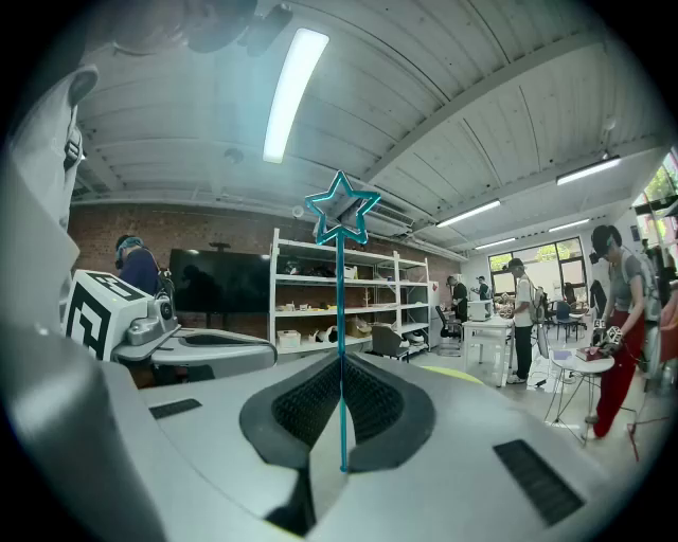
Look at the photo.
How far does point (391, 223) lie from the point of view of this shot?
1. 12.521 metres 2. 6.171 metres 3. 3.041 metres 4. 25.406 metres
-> 3.
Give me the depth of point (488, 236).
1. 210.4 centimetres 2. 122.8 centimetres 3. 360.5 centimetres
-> 3.
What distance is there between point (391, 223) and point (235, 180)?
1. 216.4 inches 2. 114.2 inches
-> 2.
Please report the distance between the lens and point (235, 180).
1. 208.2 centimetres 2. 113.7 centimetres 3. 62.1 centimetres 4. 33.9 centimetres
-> 1.
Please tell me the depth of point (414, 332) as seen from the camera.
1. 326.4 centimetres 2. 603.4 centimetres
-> 1.
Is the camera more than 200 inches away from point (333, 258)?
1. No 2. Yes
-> 1.
